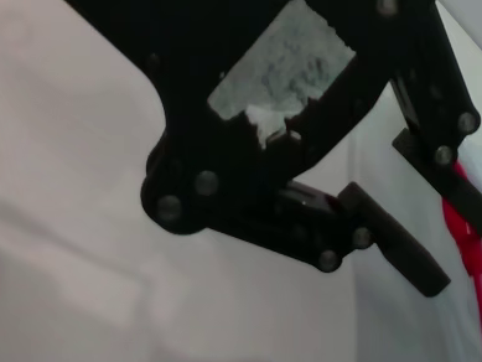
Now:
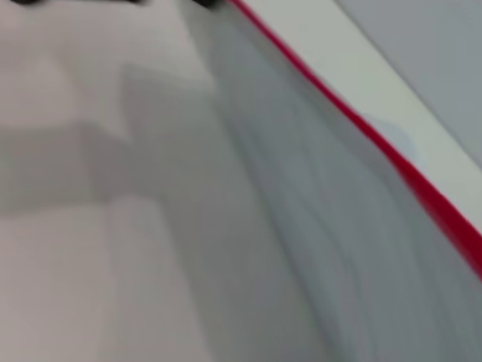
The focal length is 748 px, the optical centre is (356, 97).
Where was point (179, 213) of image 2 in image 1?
hidden
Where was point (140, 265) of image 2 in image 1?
[303, 307]
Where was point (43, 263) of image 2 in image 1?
[214, 300]
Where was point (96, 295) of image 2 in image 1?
[263, 337]
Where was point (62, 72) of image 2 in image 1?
hidden
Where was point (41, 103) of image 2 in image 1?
hidden
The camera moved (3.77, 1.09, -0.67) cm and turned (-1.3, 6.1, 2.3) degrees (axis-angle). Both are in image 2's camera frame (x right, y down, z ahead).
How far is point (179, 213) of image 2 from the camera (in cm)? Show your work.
Same point in image 1: hidden, so can't triangulate
Depth ~ 33.8 cm
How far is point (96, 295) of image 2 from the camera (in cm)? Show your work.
Same point in image 1: (263, 337)
Lens distortion: small
Without the rotation = (263, 337) rotated by (1.3, -6.1, -2.3) degrees = (191, 328)
Disparity in x = 191 - 96 = 95 px
Pixels from centre = 191 - 356 = -165 px
Depth = (focal length * move right - pixels from centre * move ahead) / disparity = (748 * 3.77 - (-165) * (-0.67)) / 95 = (2819.96 - 110.55) / 95 = 2709.41 / 95 = 28.5 cm
